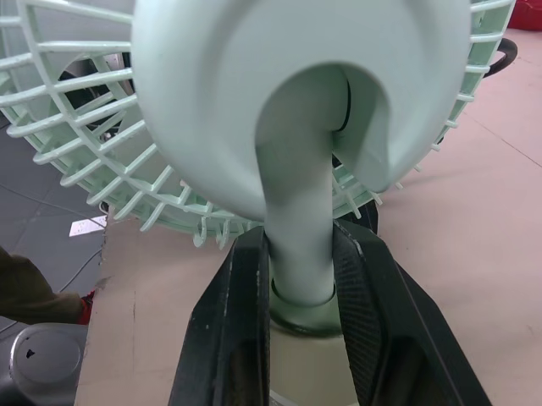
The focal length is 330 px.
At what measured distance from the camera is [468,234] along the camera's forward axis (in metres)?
0.236

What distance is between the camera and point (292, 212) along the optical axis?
79 millimetres

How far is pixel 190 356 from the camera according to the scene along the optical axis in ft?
0.192

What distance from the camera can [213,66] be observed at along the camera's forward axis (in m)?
0.053

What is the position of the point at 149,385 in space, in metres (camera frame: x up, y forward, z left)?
(-0.098, 0.182, 0.067)

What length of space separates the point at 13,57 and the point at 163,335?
0.171 m

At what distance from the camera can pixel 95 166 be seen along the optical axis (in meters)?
0.087

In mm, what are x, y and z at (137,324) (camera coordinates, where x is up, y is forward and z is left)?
(-75, 209, 84)

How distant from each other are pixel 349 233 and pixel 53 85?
0.075 metres

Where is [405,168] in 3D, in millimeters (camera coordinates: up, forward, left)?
(7, 64, -26)

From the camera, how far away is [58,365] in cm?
31.9

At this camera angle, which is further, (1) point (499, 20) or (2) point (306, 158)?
(1) point (499, 20)

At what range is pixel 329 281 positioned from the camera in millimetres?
97

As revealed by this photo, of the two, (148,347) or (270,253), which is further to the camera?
(148,347)

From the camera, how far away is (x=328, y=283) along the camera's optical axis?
97 mm

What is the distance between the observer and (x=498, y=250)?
0.223 meters

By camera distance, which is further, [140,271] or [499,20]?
[140,271]

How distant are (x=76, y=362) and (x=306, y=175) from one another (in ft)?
1.184

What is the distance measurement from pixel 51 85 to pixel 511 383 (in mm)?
223

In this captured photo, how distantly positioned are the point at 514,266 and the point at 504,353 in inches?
2.54

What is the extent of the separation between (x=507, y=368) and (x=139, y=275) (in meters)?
0.227

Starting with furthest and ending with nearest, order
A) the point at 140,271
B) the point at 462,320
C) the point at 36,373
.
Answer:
the point at 36,373, the point at 140,271, the point at 462,320

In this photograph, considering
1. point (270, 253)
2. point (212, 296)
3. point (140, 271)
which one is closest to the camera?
point (212, 296)
